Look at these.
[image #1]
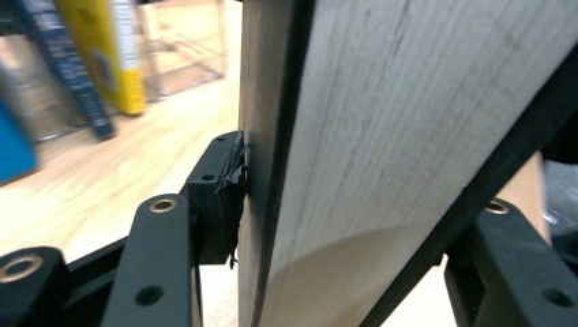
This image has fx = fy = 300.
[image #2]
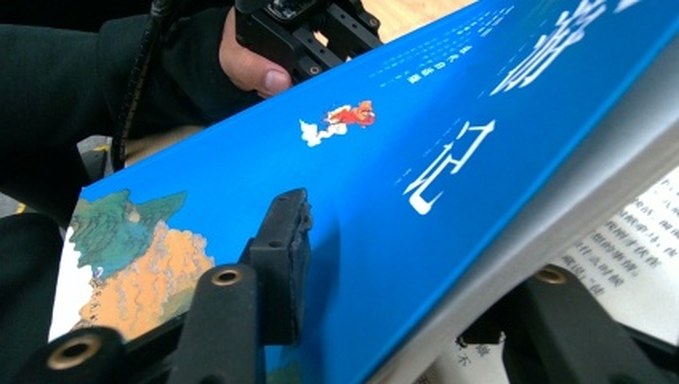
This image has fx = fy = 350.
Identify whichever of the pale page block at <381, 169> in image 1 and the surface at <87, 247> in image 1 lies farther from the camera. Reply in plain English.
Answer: The surface at <87, 247> in image 1 sits farther back.
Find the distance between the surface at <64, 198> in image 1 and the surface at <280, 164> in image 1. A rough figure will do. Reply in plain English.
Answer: They're about 8 inches apart.
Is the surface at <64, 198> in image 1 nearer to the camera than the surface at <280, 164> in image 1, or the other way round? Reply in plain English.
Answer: The surface at <280, 164> in image 1, it seems.
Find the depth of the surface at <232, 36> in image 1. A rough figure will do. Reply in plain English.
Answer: 17 inches.
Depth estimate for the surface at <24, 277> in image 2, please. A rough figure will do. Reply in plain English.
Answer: Roughly 10 inches from the viewpoint.
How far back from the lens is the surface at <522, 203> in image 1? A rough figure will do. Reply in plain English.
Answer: 9 inches or so.
